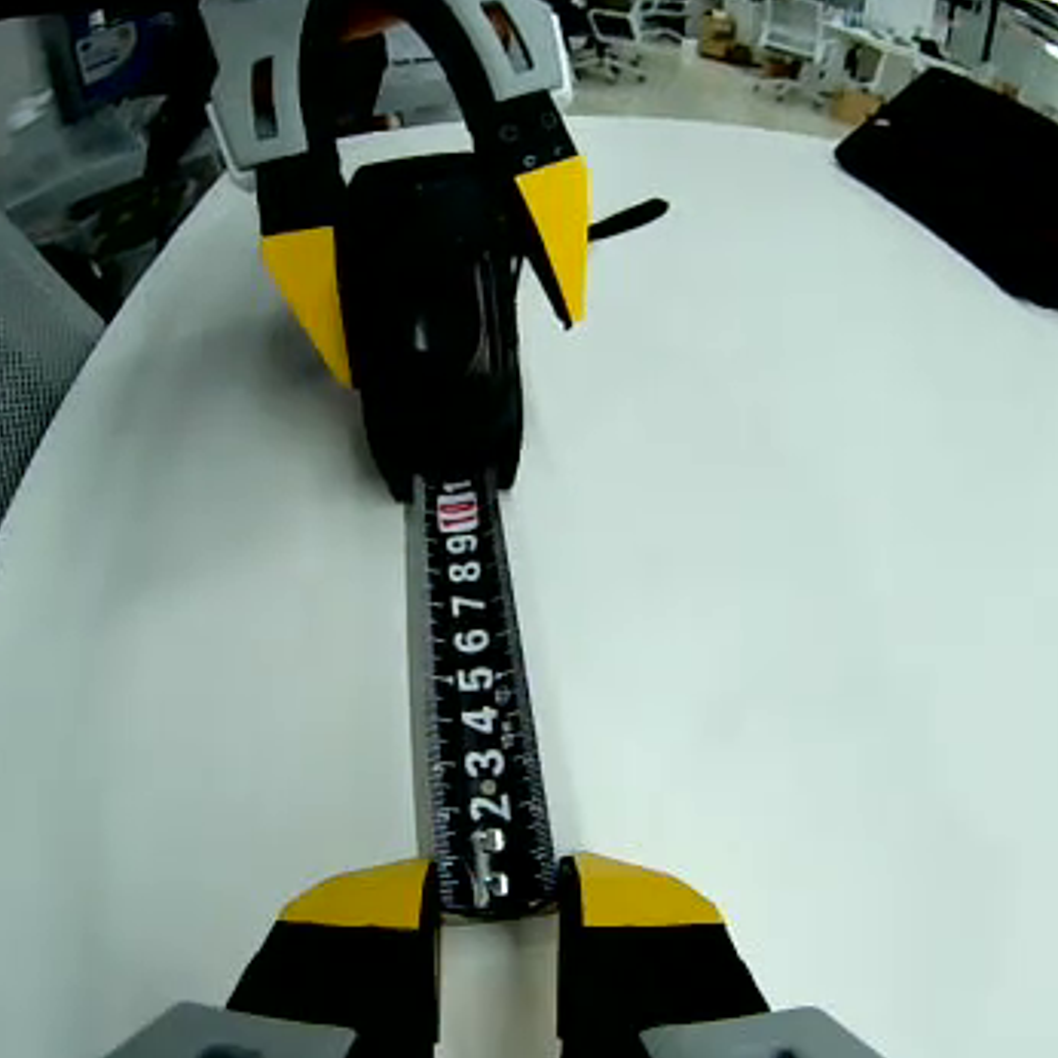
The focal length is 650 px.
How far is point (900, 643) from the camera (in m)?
0.149
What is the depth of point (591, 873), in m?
0.097
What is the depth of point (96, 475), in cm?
20.5
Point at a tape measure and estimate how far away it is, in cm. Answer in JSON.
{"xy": [490, 848], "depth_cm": 11.4}
